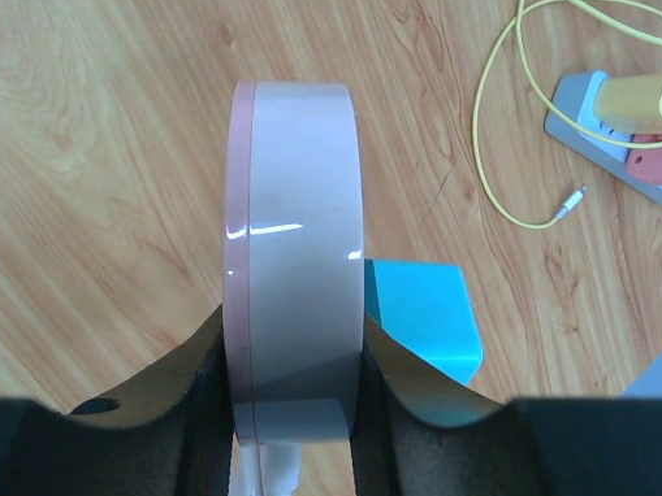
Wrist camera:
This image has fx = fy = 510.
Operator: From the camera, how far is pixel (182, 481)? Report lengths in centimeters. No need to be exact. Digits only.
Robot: 7
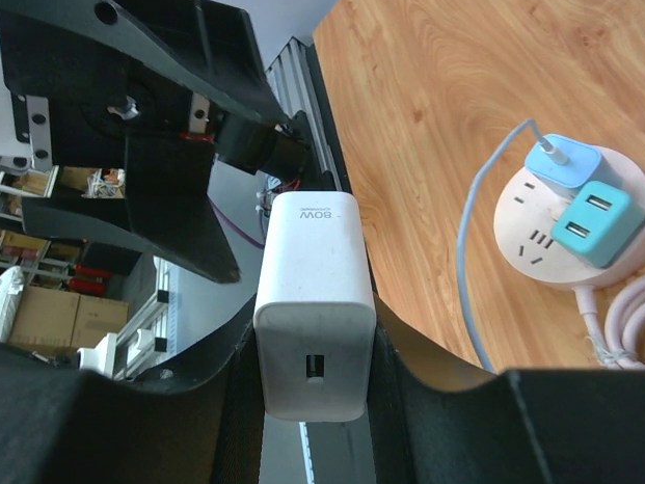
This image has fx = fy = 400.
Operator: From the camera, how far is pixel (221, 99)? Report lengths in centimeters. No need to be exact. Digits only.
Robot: 16
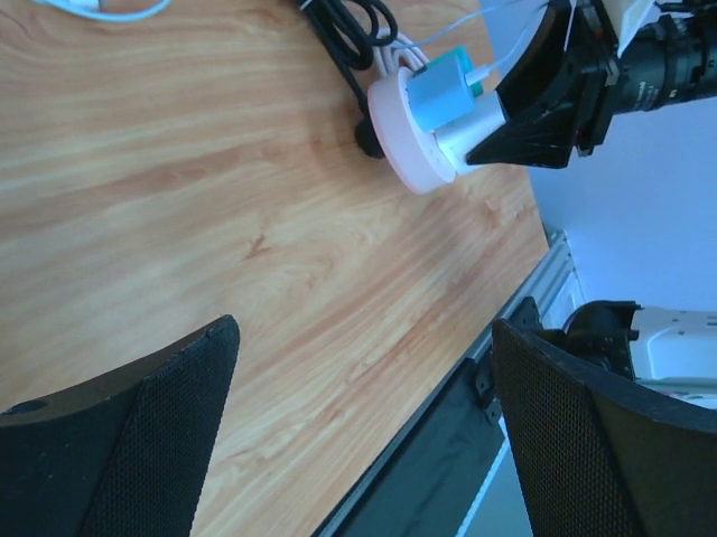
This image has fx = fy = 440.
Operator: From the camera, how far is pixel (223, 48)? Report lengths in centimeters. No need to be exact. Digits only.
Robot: 31
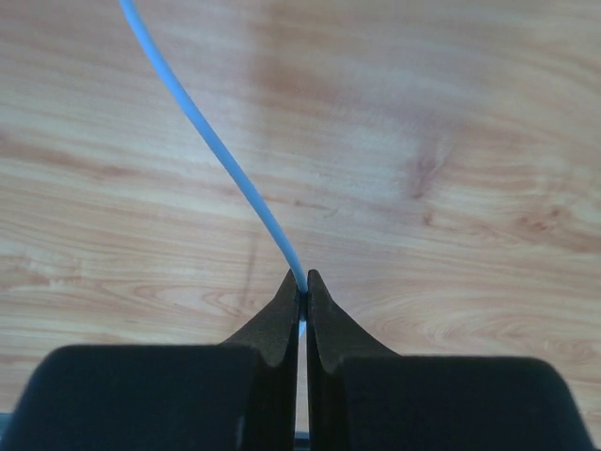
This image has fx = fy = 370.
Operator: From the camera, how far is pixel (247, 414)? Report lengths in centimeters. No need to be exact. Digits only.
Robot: 3
